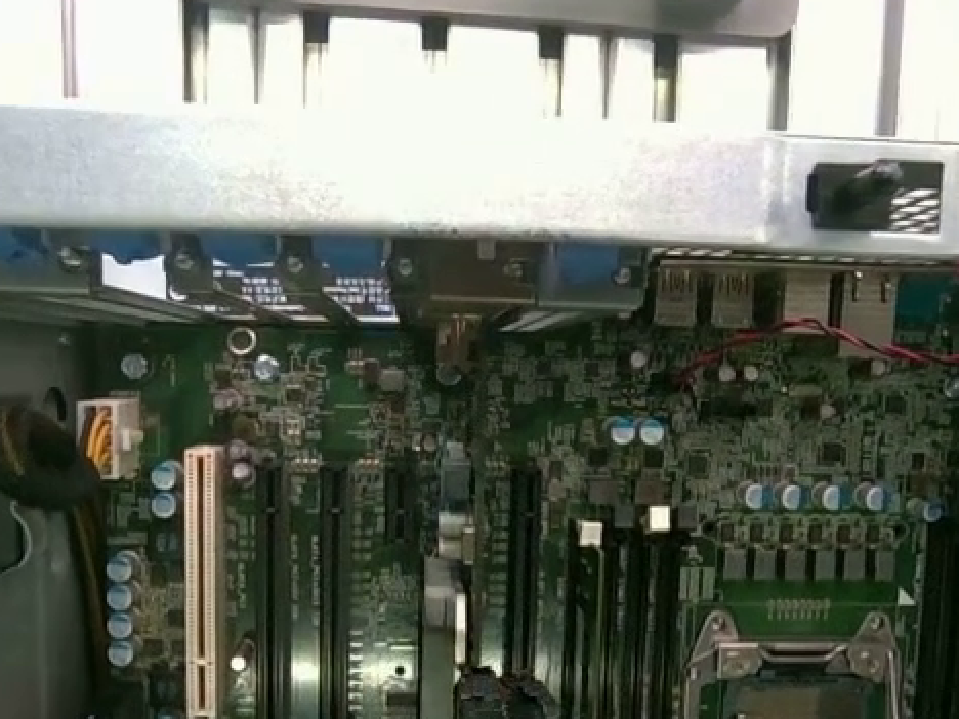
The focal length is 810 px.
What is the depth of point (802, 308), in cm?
23.7
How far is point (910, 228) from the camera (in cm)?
11.5
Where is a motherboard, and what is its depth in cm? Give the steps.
Pixel: (636, 537)
Endpoints: (106, 533), (928, 551)
Size in the image = sqrt((928 - 106)^2 + (551 - 533)^2) = 822 px
Real size ≈ 27.5 cm
Depth = focal length * real size / size in the image = 810 * 27.5 / 822 = 27.1 cm
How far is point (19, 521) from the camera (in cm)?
22.0
